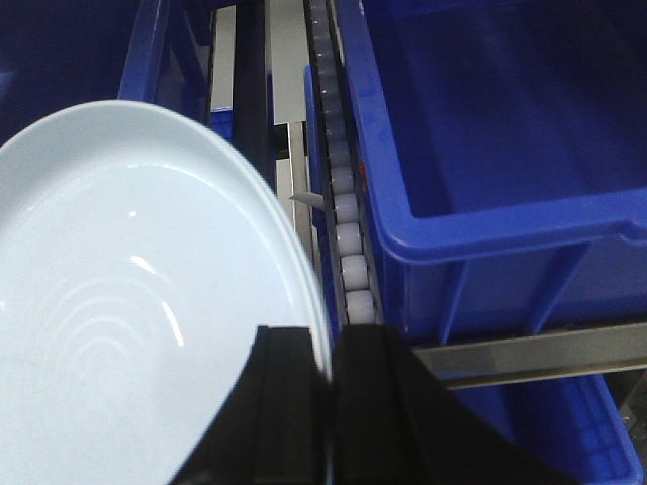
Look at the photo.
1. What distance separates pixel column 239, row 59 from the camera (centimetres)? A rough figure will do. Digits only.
57
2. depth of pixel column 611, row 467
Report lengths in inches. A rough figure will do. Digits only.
25
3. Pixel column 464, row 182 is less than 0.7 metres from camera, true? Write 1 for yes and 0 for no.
1
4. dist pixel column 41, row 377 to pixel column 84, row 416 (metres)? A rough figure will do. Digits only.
0.02
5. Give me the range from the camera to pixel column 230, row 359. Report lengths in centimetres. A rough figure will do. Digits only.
14
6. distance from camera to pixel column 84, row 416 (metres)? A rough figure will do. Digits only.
0.16
